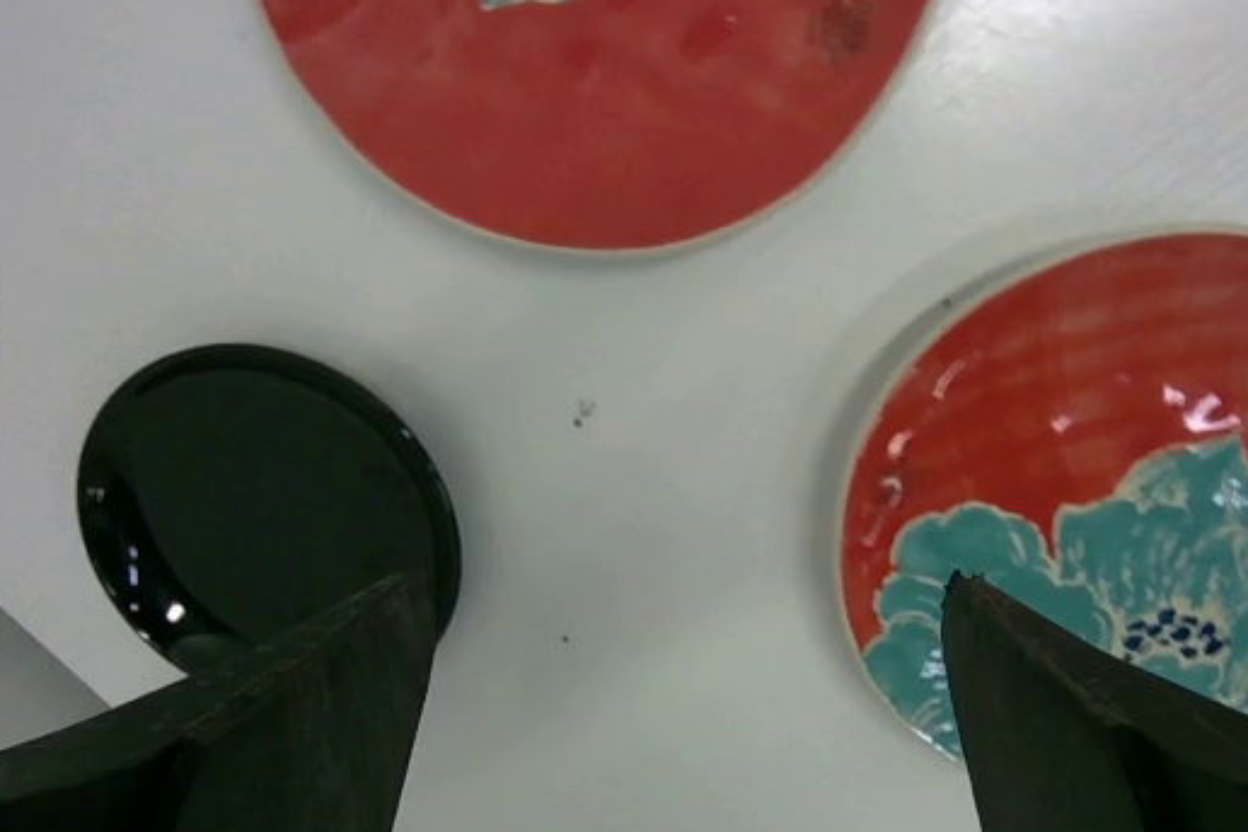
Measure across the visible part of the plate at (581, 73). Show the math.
Physical span ~ 18.4 cm
Edges: (298, 74), (891, 74)
Span in the image = 891 - 298 = 593 px
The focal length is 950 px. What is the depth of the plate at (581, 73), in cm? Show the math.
Depth = focal length * physical span / span in the image = 950 * 18.4 / 593 = 29.5 cm
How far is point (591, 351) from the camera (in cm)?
34.1
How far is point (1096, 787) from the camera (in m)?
0.09
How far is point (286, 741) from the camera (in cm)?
9.9
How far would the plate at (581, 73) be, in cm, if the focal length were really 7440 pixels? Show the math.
Depth = focal length * physical span / span in the image = 7440 * 18.4 / 593 = 230.9 cm
